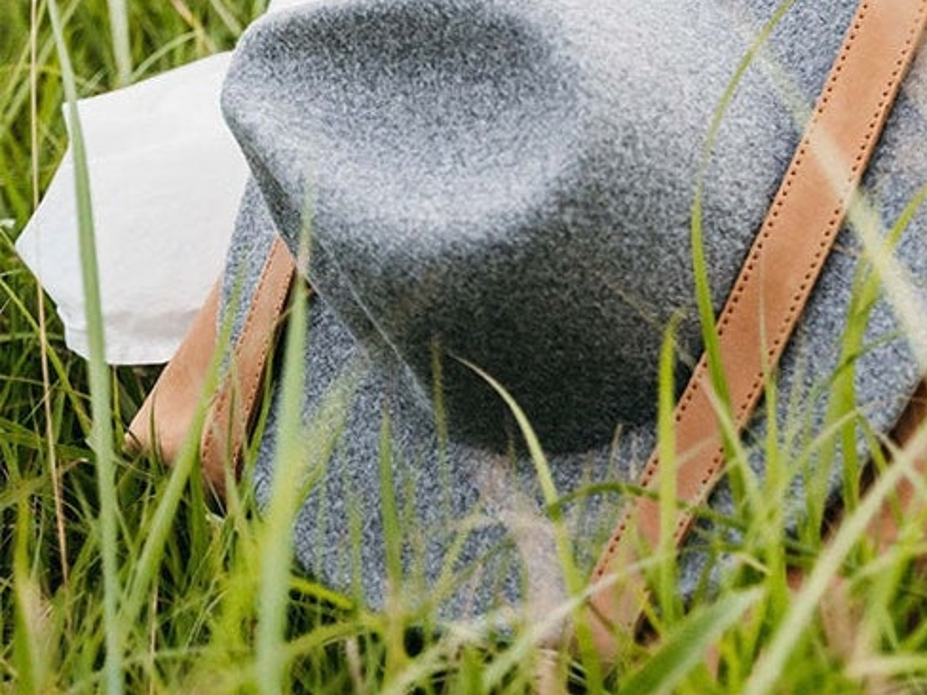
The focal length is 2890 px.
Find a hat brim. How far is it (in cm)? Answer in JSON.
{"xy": [831, 365], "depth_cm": 106.7}
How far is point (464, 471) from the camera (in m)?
1.10
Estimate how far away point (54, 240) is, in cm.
128.7
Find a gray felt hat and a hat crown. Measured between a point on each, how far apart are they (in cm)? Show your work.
Gray felt hat: pixel (576, 200), depth ≈ 100.6 cm
Hat crown: pixel (515, 173), depth ≈ 101.7 cm
Difference in the image plane ≈ 2.4 cm
Depth difference = 101.7 - 100.6 = 1.1 cm
Distance = sqrt(difference in the image plane^2 + depth difference^2) = sqrt(2.4^2 + 1.1^2) = 2.6 cm
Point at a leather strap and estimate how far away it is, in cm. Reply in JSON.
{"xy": [282, 268], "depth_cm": 116.6}
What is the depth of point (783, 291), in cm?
106.3
